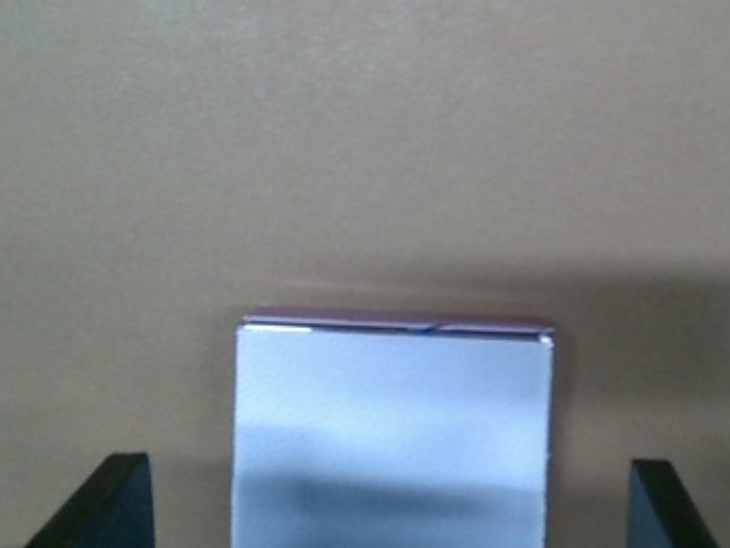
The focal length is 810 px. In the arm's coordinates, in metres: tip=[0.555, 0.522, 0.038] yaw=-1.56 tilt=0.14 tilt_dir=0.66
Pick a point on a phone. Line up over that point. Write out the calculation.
Phone: at (391, 496)
Spot straight below the gripper: (411, 445)
Error right in the picture ~ -0.005 m
Error up in the picture ~ -0.012 m
Picture right, in the arm's axes = (cos(yaw), sin(yaw)) = (cos(-1.56), sin(-1.56)) = (0.011, -1.000)
Picture up, in the arm's axes = (-sin(yaw), cos(yaw)) = (1.000, 0.011)
Move = error right * picture right + error up * picture up = -0.005 * (0.011, -1.000) + (-0.012) * (1.000, 0.011) = (-0.012, 0.005) m
Goal = tip + move = (0.555, 0.522) + (-0.012, 0.005) = (0.543, 0.527) m
Distance to move = sqrt((-0.012)**2 + 0.005**2) = 0.013 m
Lined up to begin with (within 0.02 m)? 0.013 < 0.02, so yes
